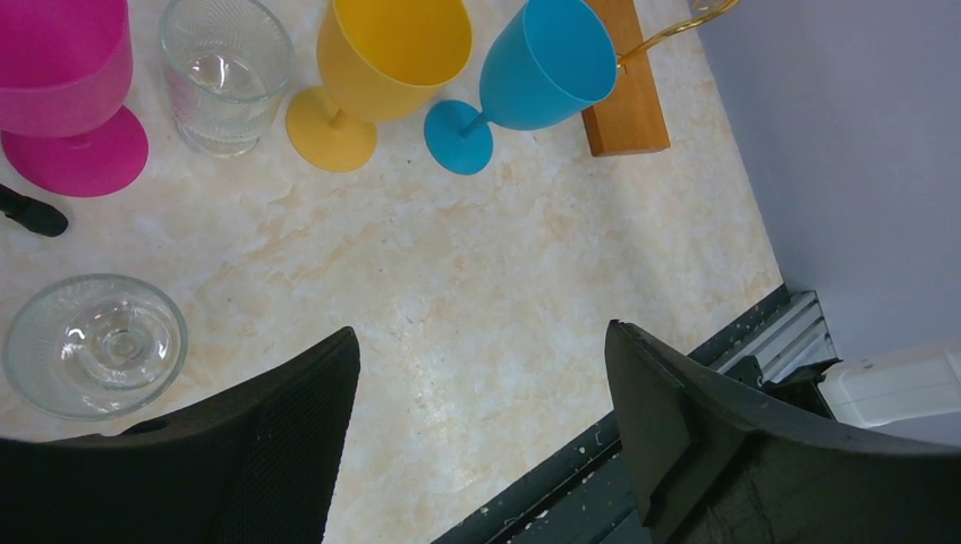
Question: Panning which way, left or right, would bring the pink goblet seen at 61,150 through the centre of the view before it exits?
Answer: left

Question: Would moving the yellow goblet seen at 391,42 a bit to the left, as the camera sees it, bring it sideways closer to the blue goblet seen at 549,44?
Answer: no

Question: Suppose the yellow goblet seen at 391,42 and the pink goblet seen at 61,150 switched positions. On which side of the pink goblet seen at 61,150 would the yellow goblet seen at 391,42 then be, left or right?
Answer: left

